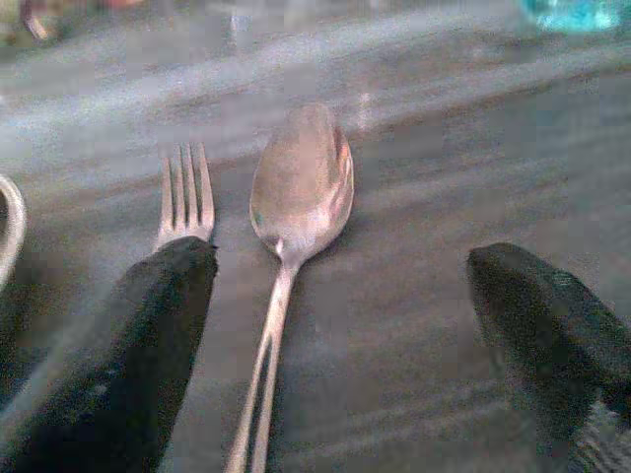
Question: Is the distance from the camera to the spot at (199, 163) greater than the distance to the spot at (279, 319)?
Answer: yes

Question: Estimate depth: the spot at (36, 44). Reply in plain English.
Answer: The spot at (36, 44) sits about 37.2 cm away.

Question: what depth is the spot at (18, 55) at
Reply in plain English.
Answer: I'd estimate 36.0 cm.

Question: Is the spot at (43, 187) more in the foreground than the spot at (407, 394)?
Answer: no

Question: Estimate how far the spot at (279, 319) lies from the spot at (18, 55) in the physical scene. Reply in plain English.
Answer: About 39.7 cm.

